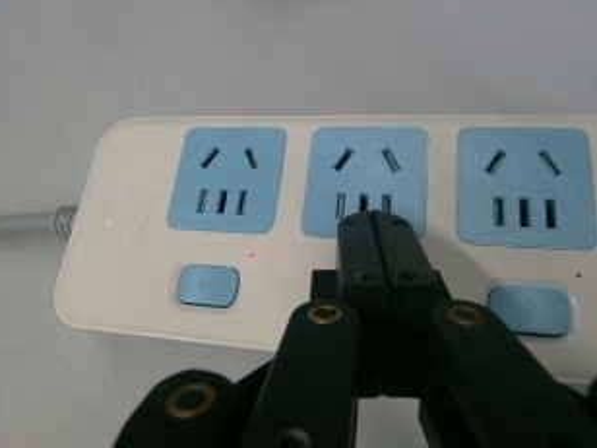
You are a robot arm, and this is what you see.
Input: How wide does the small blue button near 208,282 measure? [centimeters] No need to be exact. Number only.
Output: 1
